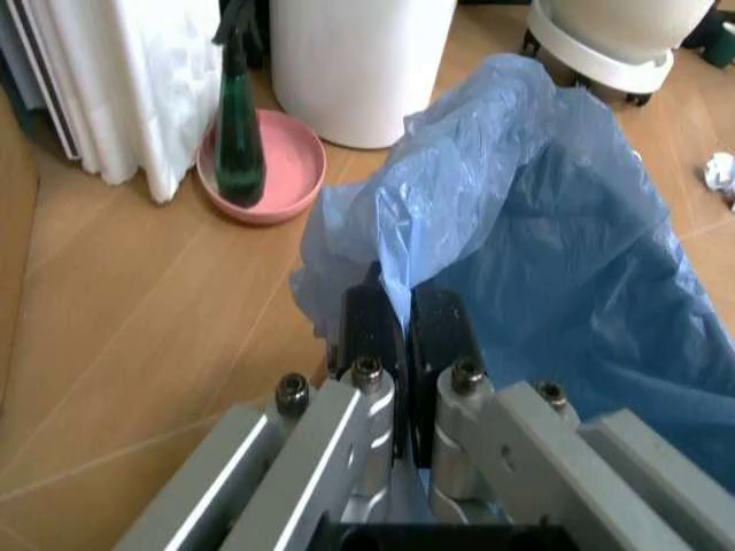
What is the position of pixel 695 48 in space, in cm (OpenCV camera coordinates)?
(127.1, -64.7, 140.0)

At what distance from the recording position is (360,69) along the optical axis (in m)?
0.632

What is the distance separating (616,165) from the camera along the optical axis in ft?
0.644

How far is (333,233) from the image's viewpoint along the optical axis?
0.393 ft

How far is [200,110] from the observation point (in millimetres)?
586

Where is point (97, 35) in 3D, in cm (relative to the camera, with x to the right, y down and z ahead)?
(-32.2, -21.9, 44.7)

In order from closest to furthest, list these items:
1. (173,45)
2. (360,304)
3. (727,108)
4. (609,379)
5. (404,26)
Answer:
(360,304), (609,379), (173,45), (404,26), (727,108)

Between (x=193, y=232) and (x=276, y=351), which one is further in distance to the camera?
(x=193, y=232)

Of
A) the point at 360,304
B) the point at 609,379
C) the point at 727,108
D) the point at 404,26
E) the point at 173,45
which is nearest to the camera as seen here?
the point at 360,304

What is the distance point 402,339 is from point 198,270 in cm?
48.0

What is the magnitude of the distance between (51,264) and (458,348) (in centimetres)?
57.7

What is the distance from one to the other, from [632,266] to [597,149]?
61 mm

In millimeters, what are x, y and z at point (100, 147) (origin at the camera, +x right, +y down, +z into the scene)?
(-373, -136, 524)

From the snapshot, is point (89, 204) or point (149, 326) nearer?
point (149, 326)

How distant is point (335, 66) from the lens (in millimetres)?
635

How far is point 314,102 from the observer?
0.684 meters

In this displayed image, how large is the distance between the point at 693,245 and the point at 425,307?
3.131 ft

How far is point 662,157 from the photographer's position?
939mm

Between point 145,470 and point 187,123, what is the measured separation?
1.242ft

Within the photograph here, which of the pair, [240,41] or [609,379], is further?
[240,41]

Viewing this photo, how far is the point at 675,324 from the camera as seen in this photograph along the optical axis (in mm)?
209

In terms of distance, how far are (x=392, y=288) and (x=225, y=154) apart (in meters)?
0.498

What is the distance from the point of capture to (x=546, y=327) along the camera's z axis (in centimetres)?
25.0
